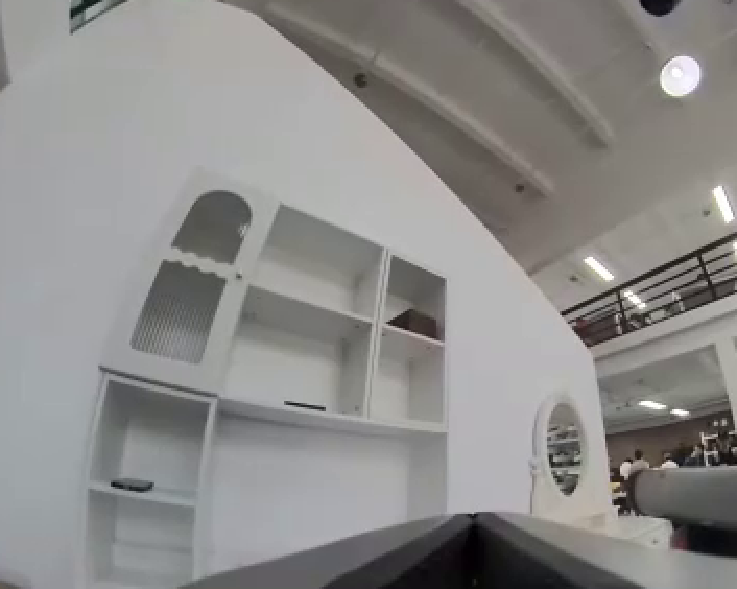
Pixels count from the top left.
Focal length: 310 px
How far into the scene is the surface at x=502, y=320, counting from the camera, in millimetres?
1736 mm
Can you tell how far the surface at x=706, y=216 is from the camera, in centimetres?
297.9 cm
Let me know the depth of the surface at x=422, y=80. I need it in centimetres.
374.5 cm
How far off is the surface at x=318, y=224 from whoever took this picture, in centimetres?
112.3 cm
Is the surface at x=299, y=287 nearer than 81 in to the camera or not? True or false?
True
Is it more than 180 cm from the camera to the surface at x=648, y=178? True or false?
True
